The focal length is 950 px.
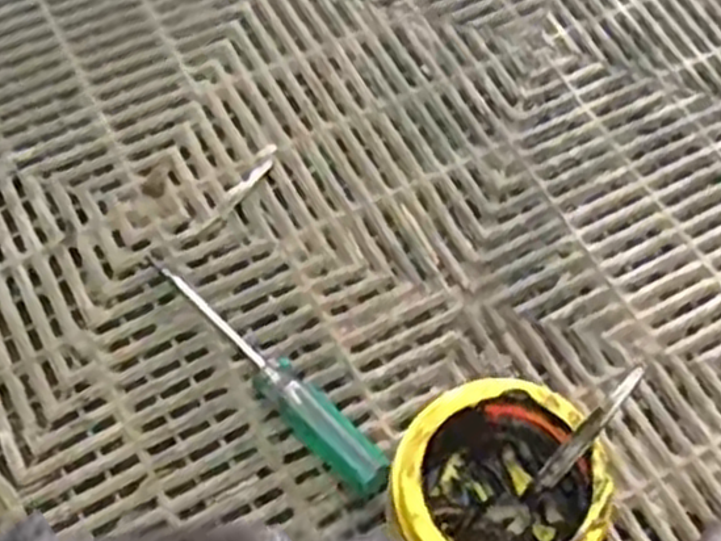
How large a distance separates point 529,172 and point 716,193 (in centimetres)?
12.1

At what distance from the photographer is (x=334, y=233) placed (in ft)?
1.87

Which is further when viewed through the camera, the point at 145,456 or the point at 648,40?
the point at 648,40

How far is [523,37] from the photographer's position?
63.9 cm

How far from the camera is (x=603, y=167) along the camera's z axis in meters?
0.60

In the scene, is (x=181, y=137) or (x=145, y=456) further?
(x=181, y=137)

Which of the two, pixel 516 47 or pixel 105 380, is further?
pixel 516 47

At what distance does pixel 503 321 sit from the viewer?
0.56m

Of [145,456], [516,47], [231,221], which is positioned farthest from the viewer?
[516,47]

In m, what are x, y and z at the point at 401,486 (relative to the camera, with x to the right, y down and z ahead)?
(0.019, 0.101, 0.445)

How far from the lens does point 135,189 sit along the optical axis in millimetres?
576

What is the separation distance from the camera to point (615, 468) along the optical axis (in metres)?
0.52

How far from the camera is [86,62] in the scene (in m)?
0.61

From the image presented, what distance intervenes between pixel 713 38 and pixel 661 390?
264mm

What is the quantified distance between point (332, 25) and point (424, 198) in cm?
14.2

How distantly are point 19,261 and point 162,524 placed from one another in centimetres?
17.4

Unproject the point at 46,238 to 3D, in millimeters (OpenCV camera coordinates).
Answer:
(-183, -19, 561)

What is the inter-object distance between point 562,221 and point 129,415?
0.28 m

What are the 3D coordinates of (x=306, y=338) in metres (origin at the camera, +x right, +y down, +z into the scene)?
(-0.031, 0.039, 0.544)

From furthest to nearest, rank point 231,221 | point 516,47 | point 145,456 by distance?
1. point 516,47
2. point 231,221
3. point 145,456

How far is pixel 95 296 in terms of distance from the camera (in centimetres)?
55.0

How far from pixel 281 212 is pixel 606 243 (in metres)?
0.20

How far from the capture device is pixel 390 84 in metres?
0.62
